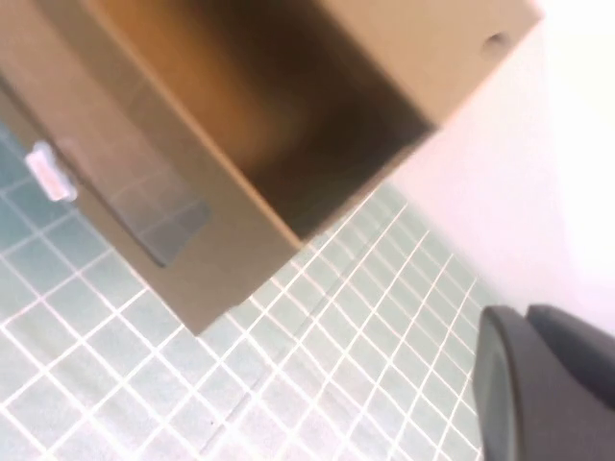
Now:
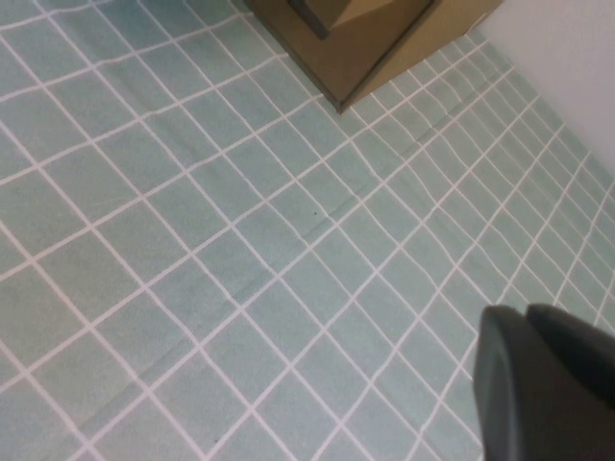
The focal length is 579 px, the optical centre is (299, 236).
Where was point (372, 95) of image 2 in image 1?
[271, 278]
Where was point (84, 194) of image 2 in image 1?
out of view
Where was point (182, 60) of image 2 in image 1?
[85, 293]
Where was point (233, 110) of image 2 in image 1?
[134, 333]
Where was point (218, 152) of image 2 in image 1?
[119, 382]
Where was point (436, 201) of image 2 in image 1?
[328, 374]
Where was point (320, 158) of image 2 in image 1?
[217, 360]
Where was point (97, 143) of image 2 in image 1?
[5, 407]
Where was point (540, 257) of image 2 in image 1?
[424, 408]
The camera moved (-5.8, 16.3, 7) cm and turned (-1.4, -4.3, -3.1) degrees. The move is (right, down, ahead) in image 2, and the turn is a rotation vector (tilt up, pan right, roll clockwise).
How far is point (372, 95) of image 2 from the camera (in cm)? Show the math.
Same point in image 1: (271, 278)
Lens distortion: small
With the camera's turn undone = (271, 278) rotated by (1.4, 4.3, 3.1) degrees = (313, 263)
Shift in y = 263 − 95 = 168 px
Pixels from centre = 263 − 236 = 27 px
Depth = (focal length × move down − pixels from centre × move ahead) ÷ shift = (579 × 16.3 − 27 × 7) ÷ 168 = (9437.7 − 189) ÷ 168 = 9248.7 ÷ 168 = 55.1 cm
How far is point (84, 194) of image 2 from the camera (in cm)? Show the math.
Same point in image 1: out of view, so can't triangulate
Depth by eye ≈ 35.2 cm
